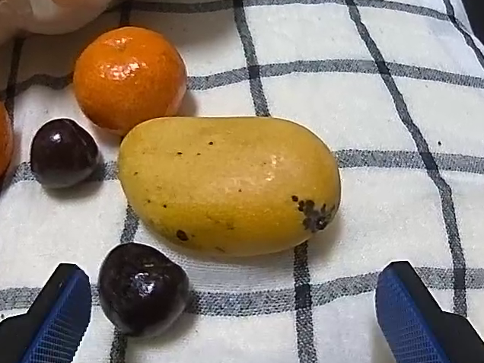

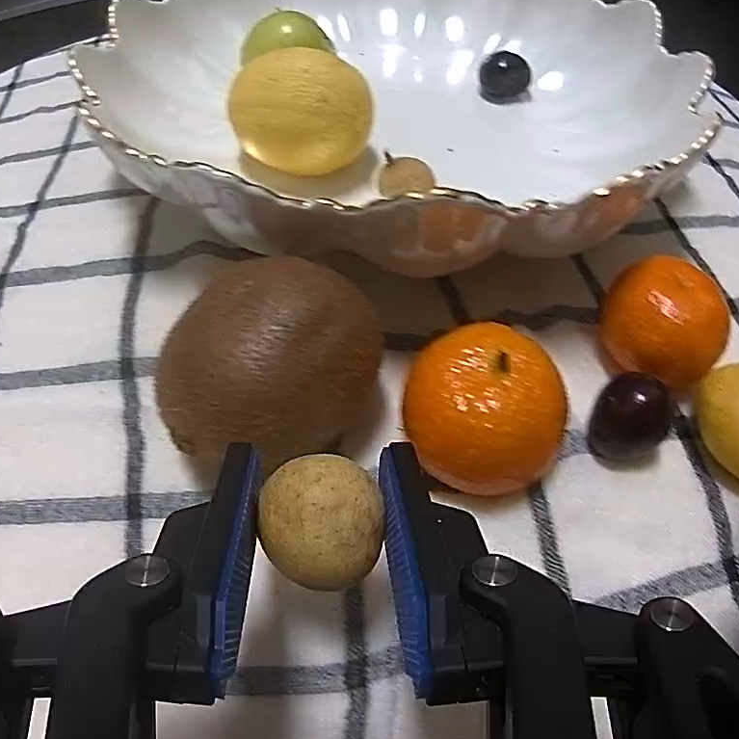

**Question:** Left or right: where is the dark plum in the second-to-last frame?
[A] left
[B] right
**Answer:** A

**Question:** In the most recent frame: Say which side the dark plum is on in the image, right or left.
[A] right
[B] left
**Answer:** A

